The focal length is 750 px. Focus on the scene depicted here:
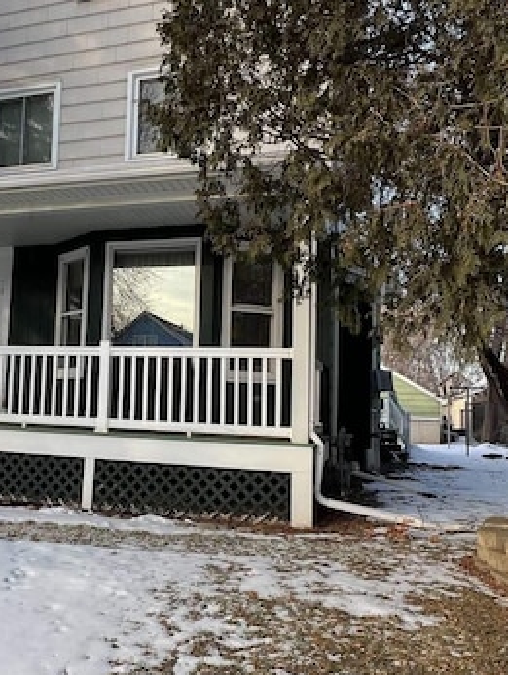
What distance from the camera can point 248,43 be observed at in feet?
19.8

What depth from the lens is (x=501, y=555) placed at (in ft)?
18.8

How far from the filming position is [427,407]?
34.2 m

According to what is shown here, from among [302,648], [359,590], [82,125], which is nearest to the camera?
[302,648]

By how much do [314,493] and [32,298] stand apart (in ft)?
17.0

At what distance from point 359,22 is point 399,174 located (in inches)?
45.6

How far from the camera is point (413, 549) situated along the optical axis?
660cm

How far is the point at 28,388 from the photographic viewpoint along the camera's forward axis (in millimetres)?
8770

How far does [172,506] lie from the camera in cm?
784

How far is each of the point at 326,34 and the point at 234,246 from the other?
240 cm

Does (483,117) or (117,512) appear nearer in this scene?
(483,117)

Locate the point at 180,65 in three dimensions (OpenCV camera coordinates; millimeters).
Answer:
(-655, -2277, 6271)

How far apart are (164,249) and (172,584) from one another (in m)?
5.53

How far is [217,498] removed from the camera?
7801mm

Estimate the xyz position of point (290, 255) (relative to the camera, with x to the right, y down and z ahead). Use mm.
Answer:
(261, -678, 6381)

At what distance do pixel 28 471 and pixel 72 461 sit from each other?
0.56 m

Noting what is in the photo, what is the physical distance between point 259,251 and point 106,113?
5117 mm

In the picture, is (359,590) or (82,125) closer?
(359,590)

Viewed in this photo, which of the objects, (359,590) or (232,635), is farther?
(359,590)

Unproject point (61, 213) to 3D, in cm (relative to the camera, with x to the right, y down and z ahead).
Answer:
(-231, -147, 861)

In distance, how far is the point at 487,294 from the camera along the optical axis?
4801 millimetres

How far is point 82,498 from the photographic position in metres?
7.90

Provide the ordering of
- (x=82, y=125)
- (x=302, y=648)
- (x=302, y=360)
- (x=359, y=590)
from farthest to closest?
(x=82, y=125) → (x=302, y=360) → (x=359, y=590) → (x=302, y=648)
